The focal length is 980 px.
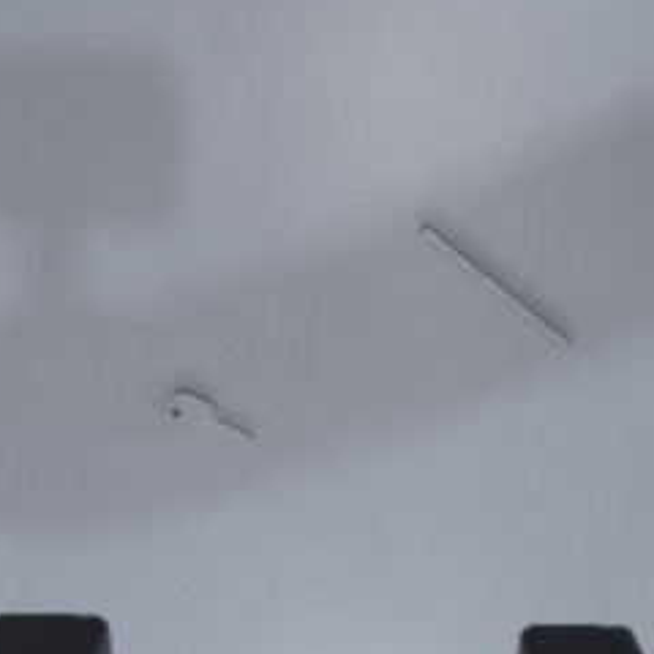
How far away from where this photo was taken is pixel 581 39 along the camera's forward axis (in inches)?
13.70

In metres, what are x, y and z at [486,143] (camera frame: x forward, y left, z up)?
(0.359, -0.056, 0.063)

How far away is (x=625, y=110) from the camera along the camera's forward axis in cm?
35.4

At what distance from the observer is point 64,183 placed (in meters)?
0.37

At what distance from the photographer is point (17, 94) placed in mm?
359

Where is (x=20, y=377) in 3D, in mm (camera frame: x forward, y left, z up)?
(391, 122, -20)

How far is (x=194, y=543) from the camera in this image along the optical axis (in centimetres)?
41.1

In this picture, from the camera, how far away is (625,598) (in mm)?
413

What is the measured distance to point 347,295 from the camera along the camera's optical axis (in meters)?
0.38

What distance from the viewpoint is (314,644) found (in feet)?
1.40

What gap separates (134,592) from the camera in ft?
1.38
